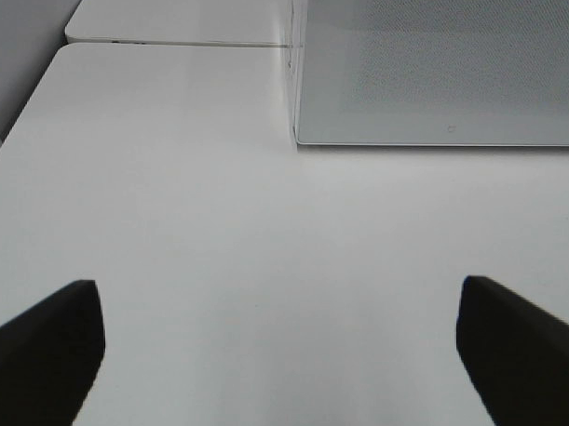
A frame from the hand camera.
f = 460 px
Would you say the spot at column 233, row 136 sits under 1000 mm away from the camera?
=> yes
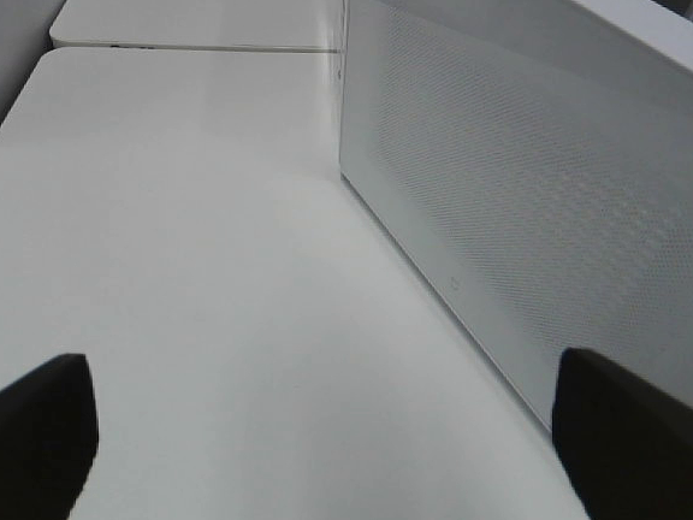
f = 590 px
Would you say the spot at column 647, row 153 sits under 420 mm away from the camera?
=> yes
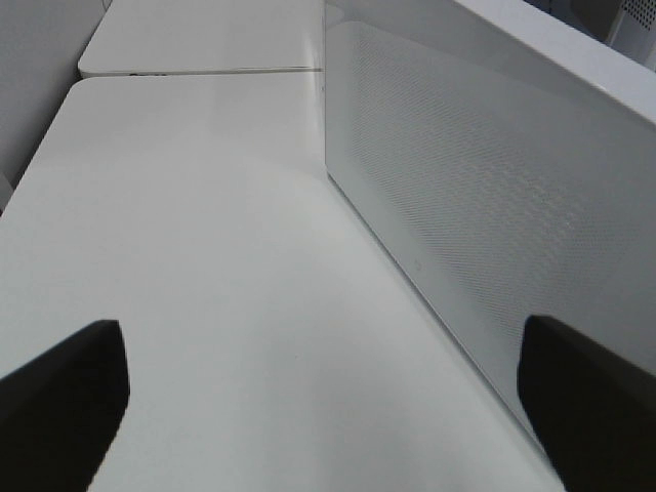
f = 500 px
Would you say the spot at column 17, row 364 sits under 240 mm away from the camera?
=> no
